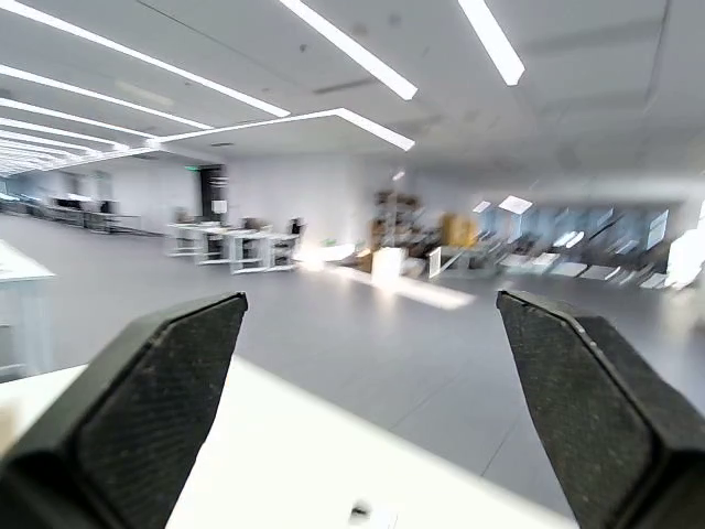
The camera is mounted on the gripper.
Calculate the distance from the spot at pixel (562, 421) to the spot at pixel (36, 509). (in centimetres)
9.4 centimetres.

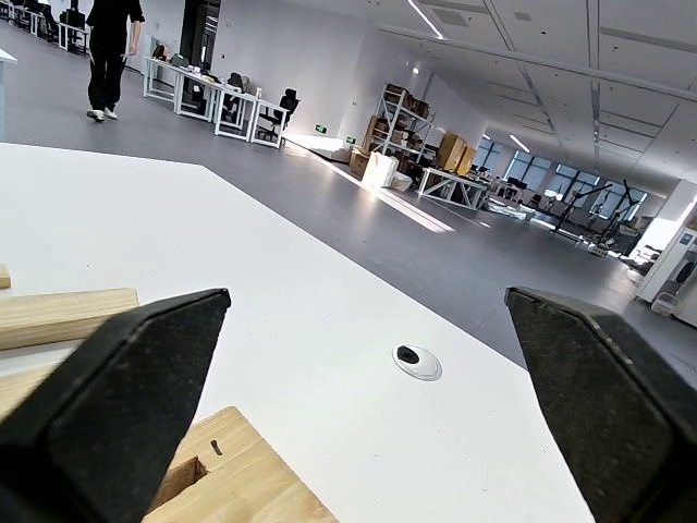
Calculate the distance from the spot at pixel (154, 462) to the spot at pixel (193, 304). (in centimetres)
3.4 centimetres.

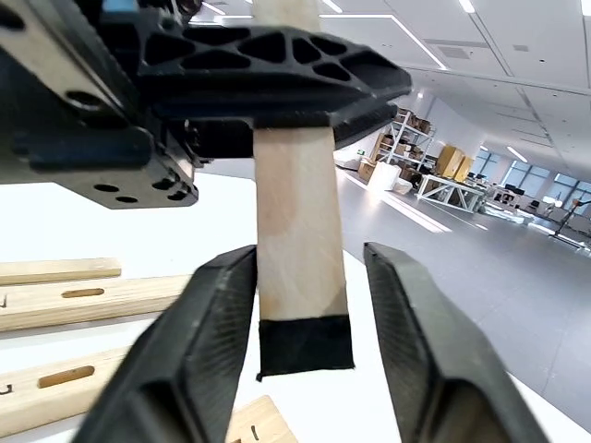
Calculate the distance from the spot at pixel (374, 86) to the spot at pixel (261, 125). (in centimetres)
4.4 centimetres.

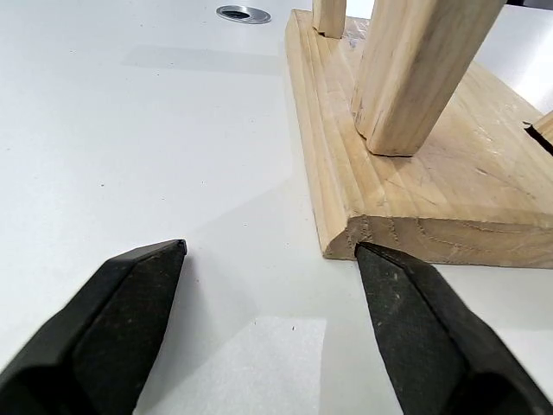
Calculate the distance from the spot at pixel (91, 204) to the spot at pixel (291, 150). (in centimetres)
9.8 centimetres.

